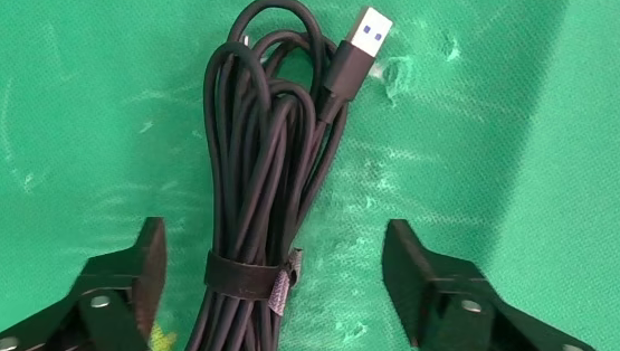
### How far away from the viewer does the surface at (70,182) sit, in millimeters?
170 mm.

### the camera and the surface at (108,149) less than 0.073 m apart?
No.

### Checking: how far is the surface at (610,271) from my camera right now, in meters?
0.193 m.

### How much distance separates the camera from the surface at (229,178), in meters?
0.160 m.

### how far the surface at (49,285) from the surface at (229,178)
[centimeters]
8.4 cm.

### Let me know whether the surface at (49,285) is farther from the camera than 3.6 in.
Yes.

